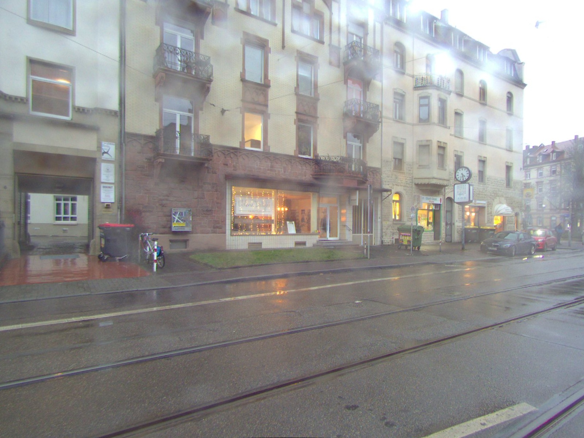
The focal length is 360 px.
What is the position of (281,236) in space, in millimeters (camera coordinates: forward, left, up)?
(20082, 590, -936)

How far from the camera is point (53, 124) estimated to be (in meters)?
13.8

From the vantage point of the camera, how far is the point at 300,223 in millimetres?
25046

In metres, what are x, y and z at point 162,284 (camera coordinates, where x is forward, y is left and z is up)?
(10.99, 3.97, -1.93)

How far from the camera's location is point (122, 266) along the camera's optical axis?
10.6m

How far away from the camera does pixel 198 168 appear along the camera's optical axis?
17.1 m

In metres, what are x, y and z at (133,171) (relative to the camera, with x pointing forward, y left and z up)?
(15.69, 6.93, 1.99)

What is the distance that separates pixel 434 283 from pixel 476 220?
2606cm

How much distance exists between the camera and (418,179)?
2656cm

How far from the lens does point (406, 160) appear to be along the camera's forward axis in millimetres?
26416

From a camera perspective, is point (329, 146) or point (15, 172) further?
point (329, 146)

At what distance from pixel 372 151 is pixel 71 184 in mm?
18397

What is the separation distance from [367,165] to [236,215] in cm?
921

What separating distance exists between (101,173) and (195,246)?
16.7 feet

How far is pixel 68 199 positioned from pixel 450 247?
1312 inches

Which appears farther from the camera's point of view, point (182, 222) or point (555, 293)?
point (182, 222)

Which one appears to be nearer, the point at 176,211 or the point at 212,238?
the point at 176,211

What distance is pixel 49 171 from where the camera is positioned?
14.4 metres

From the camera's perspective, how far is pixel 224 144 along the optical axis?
1805 cm

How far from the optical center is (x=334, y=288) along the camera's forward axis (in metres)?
23.0

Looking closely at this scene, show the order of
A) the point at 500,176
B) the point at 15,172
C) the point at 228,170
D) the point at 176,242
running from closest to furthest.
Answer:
the point at 15,172
the point at 176,242
the point at 228,170
the point at 500,176

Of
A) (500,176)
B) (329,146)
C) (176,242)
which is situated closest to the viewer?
(176,242)

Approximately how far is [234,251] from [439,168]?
1873cm
